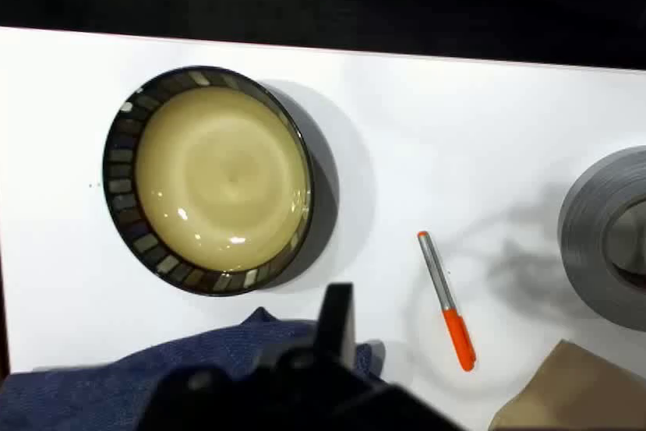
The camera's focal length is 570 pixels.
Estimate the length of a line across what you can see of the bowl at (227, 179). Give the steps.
Real size ~ 19.4 cm
Edges: (153, 79), (267, 286)
Apparent size = sqrt((267 - 153)**2 + (286 - 79)**2) = 236 px
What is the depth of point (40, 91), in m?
0.569
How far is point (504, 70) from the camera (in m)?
0.489
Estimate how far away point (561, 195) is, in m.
0.506
